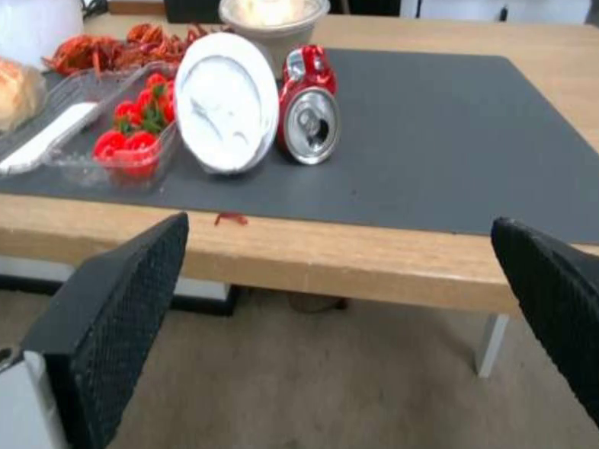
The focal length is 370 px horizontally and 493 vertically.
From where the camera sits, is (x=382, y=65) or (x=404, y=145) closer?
(x=404, y=145)

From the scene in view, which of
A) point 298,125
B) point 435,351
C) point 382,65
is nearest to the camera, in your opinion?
point 298,125

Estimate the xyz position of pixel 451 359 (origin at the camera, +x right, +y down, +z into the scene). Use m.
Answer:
(0.456, 0.304, 1.104)

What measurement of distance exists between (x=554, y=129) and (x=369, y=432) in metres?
0.766

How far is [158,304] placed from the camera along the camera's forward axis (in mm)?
97

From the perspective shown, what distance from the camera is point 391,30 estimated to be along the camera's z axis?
0.679 metres

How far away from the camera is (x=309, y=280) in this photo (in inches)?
9.71

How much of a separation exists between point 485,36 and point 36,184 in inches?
26.99

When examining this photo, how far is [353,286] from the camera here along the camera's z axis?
242mm

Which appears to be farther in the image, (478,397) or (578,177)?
(478,397)

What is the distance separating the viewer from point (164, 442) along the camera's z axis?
0.948m

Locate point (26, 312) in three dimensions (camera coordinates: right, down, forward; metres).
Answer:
(-0.907, 0.219, 1.241)

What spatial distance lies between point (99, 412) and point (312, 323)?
3.775 feet

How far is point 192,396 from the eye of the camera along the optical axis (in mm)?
1034

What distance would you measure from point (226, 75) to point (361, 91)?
0.220 meters

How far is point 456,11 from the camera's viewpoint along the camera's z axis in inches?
104.00

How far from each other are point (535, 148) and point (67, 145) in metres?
0.448

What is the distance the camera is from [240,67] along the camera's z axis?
0.922ft

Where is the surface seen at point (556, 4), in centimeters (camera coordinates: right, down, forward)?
(183.6, -118.2, 253.4)

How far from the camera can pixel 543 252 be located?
0.094 metres

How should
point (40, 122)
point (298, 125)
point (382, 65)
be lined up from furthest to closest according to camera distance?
point (382, 65) → point (40, 122) → point (298, 125)

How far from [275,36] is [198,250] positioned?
23.8 centimetres

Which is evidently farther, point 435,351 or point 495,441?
point 435,351
